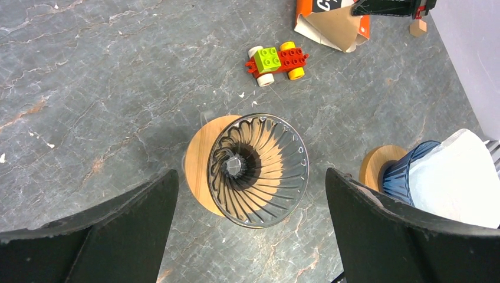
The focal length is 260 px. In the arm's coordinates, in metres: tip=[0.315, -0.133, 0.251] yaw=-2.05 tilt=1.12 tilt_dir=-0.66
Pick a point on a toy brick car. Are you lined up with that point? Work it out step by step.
Toy brick car: at (269, 62)
Where the gripper would land if it went straight down: (214, 182)
Offset right in the picture ≈ 0.099 m
Offset up in the picture ≈ 0.187 m
Picture right, in the arm's axes = (cos(yaw), sin(yaw)) = (cos(-2.05), sin(-2.05)) = (-0.461, -0.887)
Picture up, in the arm's axes = (-sin(yaw), cos(yaw)) = (0.887, -0.461)
Move = offset right × picture right + offset up × picture up = 0.099 × (-0.461, -0.887) + 0.187 × (0.887, -0.461) = (0.120, -0.174) m
Goal = tip + move = (0.315, -0.133) + (0.120, -0.174) = (0.435, -0.307) m
Length of the move = √(0.120² + (-0.174)²) = 0.211 m
Lined up (within 0.02 m)? 0.211 ≥ 0.02, so no
